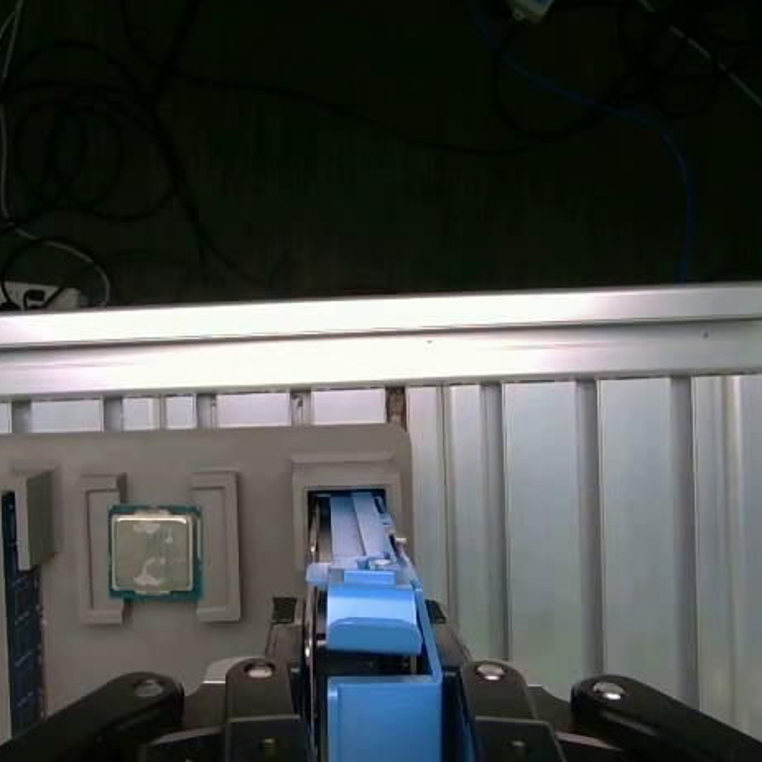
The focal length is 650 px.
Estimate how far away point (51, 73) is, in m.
1.11
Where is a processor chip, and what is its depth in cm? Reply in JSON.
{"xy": [153, 550], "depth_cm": 25.6}
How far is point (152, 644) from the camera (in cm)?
27.0
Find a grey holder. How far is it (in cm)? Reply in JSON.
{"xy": [237, 466], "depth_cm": 26.7}
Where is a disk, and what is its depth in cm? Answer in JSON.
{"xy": [359, 606], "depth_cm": 12.3}
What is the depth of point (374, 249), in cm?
110.4
